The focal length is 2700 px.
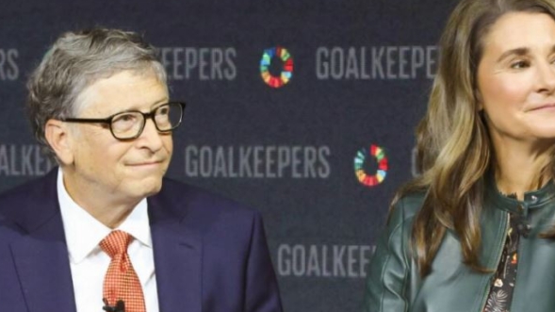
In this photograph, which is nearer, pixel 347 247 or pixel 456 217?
pixel 456 217

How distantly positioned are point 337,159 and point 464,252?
2604mm

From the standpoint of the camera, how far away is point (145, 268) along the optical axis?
19.3 ft

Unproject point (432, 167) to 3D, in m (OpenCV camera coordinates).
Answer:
(0.34, 0.02, 5.92)

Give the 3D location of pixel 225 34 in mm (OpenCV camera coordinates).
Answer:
(-160, -376, 8334)

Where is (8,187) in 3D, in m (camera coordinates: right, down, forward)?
(-0.87, 0.10, 8.71)

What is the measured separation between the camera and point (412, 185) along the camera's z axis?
5.99 meters

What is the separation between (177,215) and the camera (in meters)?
6.02

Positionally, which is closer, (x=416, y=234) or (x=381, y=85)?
(x=416, y=234)

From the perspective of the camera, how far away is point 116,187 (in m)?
5.68

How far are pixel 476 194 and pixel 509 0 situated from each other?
0.43 metres

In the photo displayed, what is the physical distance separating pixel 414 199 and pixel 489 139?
0.72 ft

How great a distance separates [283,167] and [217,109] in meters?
0.28

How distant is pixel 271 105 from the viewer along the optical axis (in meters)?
8.32

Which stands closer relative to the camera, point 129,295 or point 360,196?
point 129,295

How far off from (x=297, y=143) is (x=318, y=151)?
0.08 meters

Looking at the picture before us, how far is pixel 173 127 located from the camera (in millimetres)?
5743

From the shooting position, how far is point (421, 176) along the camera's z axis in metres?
5.97

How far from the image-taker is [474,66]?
227 inches

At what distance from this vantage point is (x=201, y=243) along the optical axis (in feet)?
19.4

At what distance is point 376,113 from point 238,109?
0.47 m
